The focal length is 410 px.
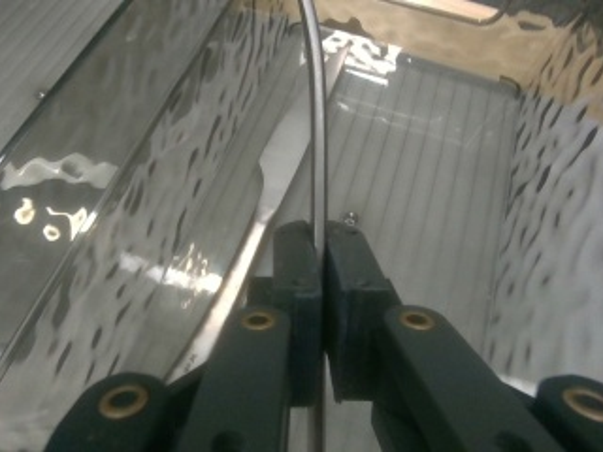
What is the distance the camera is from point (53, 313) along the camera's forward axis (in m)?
0.120

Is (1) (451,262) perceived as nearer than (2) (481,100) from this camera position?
Yes

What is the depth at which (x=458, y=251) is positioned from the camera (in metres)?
0.210

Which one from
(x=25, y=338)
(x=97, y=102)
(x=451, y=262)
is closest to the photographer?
(x=25, y=338)

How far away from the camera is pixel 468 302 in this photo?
7.83 inches

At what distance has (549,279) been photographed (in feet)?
0.519

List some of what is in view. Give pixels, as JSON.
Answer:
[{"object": "thin metal utensil", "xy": [311, 113]}]

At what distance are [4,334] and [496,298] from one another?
0.702 feet

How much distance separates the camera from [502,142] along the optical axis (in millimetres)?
240

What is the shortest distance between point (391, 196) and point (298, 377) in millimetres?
159

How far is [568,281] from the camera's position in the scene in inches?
5.79

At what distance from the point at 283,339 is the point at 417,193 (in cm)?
17.7

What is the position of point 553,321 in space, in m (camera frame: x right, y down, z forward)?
(0.088, 0.033, 0.147)

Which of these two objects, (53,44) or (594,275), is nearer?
(594,275)

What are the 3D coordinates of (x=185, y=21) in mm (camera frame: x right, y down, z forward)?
(-60, -107, 209)

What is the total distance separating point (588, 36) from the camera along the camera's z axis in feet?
0.638

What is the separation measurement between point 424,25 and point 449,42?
0.059ft

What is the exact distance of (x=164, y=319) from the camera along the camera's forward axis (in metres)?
0.182
